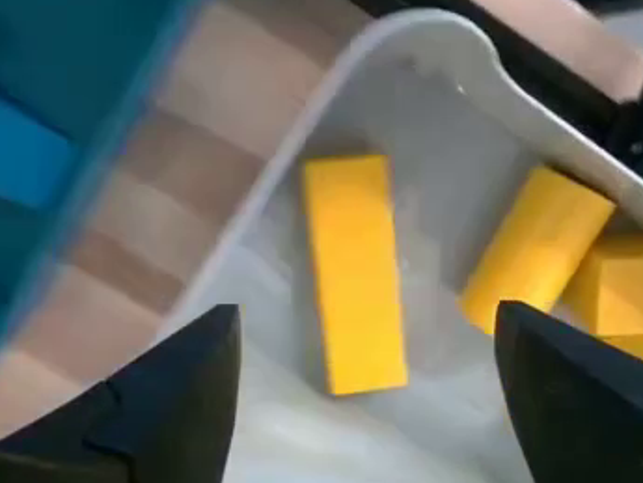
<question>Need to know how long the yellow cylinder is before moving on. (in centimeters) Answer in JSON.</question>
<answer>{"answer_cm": 6.2}</answer>
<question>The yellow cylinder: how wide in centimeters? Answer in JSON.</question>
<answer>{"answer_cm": 3.1}</answer>
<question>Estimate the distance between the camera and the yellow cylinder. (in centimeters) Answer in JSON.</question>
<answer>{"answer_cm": 21.3}</answer>
